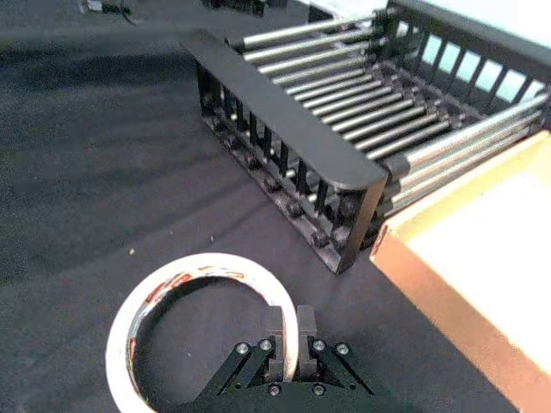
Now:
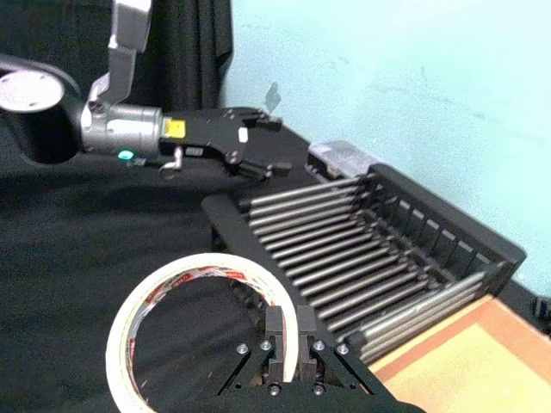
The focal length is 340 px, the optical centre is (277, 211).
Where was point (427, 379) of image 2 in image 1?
[471, 227]
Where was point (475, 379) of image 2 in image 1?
[527, 223]
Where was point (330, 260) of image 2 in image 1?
[346, 114]
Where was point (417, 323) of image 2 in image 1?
[465, 156]
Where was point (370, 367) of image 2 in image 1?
[410, 209]
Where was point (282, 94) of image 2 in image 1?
out of view
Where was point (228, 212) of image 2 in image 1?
[215, 46]
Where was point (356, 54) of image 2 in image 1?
out of view
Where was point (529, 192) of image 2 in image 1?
out of view
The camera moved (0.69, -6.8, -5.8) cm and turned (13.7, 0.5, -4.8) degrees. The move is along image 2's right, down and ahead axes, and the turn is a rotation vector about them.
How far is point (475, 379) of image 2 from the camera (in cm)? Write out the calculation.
In image 1: (527, 223)
Lens distortion: small
With the camera's turn undone = (527, 223) rotated by (-13.7, -0.5, 4.8) degrees = (528, 328)
Shift in x = 528 - 475 = 53 px
Pixels from centre = 528 - 277 = 251 px
Depth = (focal length × move right - pixels from centre × move ahead) / shift = (340 × 0.69 - 251 × (-5.8)) / 53 = (234.6 - (-1455.8)) / 53 = 1690.4 / 53 = 31.9 cm
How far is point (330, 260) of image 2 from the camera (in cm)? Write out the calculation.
In image 1: (346, 114)
Lens distortion: small
With the camera's turn undone = (346, 114) rotated by (-13.7, -0.5, 4.8) degrees = (345, 203)
Shift in y = 203 - 260 = -57 px
Pixels from centre = 203 - 211 = -8 px
Depth = (focal length × move down - pixels from centre × move ahead) / shift = (340 × (-6.8) - (-8) × (-5.8)) / (-57) = (-2312 - 46.4) / (-57) = -2358.4 / (-57) = 41.4 cm
